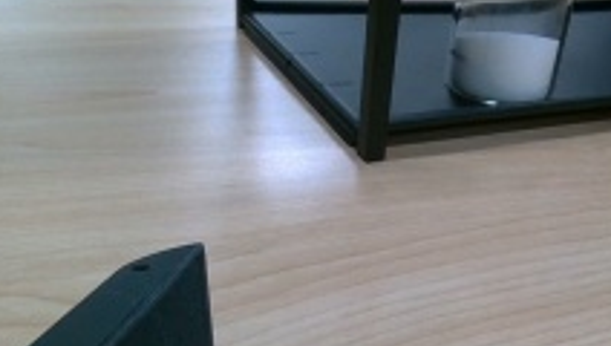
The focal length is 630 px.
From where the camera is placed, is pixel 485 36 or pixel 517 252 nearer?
pixel 517 252

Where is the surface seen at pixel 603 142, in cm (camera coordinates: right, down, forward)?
(15.7, -1.7, 31.3)

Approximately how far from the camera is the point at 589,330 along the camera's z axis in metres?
0.19

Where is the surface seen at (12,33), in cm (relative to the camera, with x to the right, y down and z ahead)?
(-16.5, -7.9, 40.0)

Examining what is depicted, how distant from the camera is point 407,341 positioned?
182 millimetres

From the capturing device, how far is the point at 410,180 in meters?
0.27

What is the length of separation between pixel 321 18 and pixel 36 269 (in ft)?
0.92

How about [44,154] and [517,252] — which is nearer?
[517,252]

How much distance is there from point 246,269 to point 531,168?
149mm

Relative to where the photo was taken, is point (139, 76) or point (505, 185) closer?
point (505, 185)

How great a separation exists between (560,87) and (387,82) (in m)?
0.14

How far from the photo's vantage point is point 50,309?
0.628 feet

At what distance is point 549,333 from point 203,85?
0.748 ft

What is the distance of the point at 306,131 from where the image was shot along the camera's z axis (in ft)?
1.00

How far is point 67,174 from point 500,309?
0.17 meters

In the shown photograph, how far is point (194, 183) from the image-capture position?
0.848 feet

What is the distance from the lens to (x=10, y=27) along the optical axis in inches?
16.13

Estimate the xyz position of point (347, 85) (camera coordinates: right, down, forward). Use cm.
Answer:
(2.3, -4.6, 33.9)

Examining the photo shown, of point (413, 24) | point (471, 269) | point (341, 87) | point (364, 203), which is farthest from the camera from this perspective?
point (413, 24)

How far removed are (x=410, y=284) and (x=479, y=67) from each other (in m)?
0.15

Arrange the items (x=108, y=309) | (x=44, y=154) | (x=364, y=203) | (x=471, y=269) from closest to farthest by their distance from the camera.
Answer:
(x=108, y=309) < (x=471, y=269) < (x=364, y=203) < (x=44, y=154)

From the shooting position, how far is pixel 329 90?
32.0cm

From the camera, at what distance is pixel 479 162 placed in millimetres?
285
